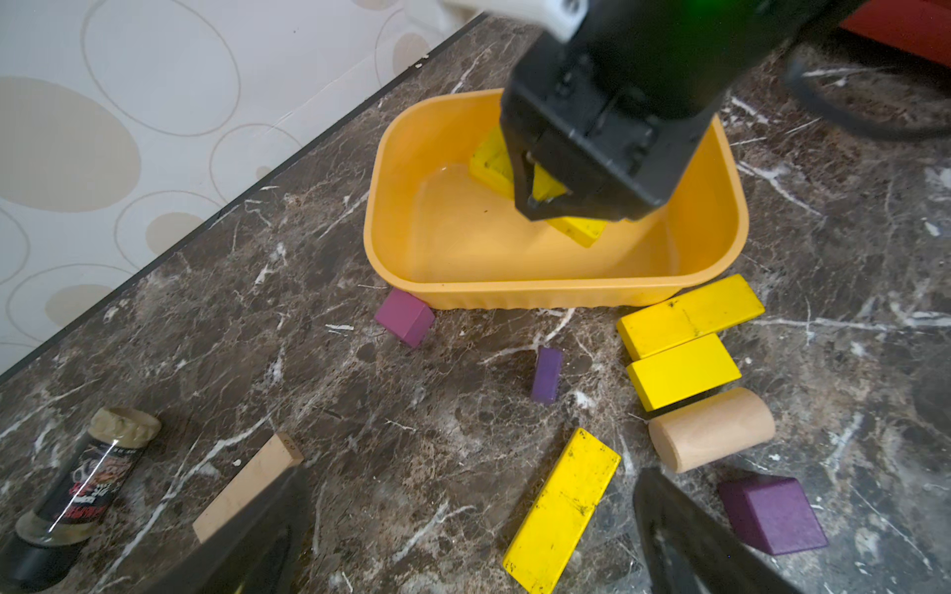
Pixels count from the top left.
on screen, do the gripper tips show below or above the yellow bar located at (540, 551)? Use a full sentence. The gripper tips appear above the yellow bar located at (540, 551) in the picture.
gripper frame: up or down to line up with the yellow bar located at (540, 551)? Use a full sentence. In the gripper frame, the vertical direction toward the yellow bar located at (540, 551) is down.
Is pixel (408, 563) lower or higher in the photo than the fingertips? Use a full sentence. In the photo, pixel (408, 563) appears lower than the fingertips.
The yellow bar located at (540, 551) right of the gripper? yep
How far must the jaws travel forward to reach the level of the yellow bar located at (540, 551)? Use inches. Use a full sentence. Counting only the direction the gripper points, the yellow bar located at (540, 551) is ahead of the jaw tips by 1.9 inches.
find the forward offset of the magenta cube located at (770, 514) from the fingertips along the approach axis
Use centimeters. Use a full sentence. The forward offset of the magenta cube located at (770, 514) from the gripper's fingertips along the approach axis is 4.4 centimeters.
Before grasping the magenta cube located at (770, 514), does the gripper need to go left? nope
